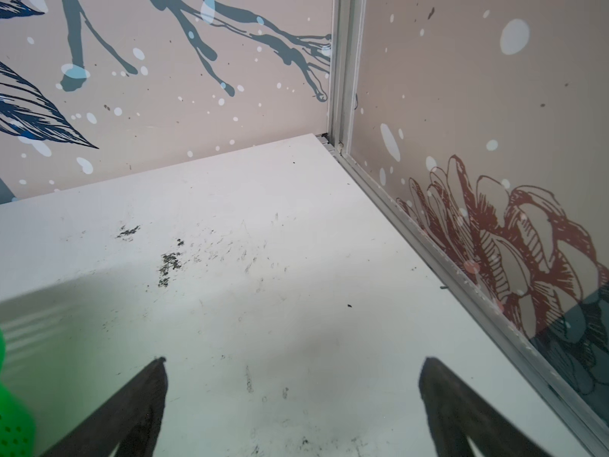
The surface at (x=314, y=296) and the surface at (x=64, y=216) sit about 382mm from each other.
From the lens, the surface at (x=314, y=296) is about 276mm away.
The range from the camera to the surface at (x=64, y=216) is 360mm.
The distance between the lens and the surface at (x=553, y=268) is 243mm.
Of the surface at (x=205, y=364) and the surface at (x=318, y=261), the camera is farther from the surface at (x=318, y=261).
